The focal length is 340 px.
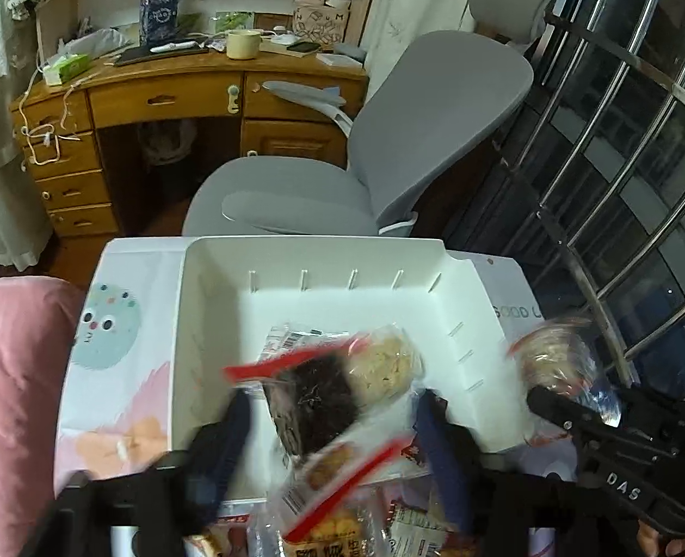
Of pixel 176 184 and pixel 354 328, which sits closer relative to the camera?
pixel 354 328

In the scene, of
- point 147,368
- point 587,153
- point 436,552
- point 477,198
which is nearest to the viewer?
point 436,552

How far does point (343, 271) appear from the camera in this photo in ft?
1.305

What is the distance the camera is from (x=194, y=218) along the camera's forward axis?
2.345 ft

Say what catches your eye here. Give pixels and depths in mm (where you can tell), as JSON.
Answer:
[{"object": "dark snack packet", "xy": [315, 404]}, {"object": "pale snack packet", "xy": [386, 367], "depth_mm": 333}, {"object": "grey office chair", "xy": [386, 148], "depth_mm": 660}, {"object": "white storage box", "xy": [217, 290], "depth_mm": 368}, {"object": "metal window railing", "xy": [658, 160]}, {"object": "wooden desk", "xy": [168, 100], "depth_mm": 785}]

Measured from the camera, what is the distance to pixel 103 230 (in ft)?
3.571

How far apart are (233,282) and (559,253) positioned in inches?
22.64

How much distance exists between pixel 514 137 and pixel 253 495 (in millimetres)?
829

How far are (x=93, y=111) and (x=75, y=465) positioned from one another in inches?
39.38

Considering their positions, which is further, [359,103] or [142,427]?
[359,103]

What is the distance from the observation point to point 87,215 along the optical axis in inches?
39.67

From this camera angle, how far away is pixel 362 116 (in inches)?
31.68

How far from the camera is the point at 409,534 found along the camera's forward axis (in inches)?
9.43

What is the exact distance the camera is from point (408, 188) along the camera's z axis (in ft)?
1.785

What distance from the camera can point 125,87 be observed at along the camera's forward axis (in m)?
0.707

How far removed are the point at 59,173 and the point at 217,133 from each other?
26.76 inches

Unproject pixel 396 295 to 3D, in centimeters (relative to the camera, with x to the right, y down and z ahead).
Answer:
(7.1, 2.1, 43.3)

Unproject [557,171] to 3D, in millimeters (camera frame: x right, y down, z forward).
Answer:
(425, -221, 540)
